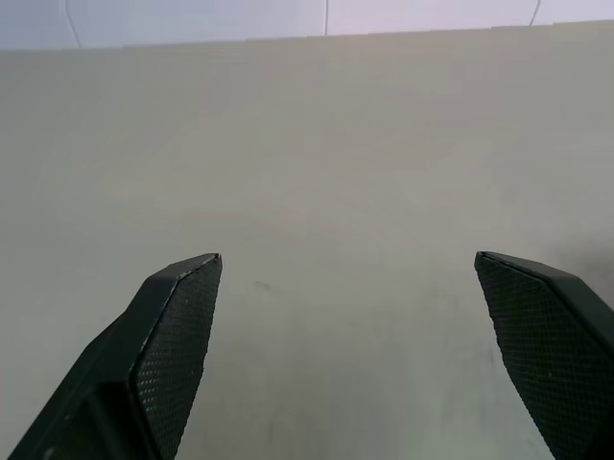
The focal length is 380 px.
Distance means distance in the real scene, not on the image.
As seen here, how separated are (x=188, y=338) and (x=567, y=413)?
72 mm

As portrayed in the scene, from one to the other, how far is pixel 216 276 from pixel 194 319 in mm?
19

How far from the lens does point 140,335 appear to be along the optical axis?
0.062m

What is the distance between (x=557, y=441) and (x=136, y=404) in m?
0.074

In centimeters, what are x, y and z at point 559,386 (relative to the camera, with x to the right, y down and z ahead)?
(4.6, 2.8, 6.9)

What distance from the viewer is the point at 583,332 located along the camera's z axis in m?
0.063

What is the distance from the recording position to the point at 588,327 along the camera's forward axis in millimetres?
62

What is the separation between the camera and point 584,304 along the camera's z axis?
67 millimetres

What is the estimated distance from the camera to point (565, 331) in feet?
0.220

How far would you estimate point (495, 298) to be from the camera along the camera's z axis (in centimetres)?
9.3

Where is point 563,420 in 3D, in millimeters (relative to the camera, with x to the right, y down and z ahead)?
(46, 34, 68)

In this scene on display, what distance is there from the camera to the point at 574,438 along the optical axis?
6.5 cm

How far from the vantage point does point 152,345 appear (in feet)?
0.203

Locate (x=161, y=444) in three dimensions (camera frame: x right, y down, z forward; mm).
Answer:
(-25, 36, 64)

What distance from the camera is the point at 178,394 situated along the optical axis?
0.235 feet

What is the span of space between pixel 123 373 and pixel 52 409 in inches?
0.41
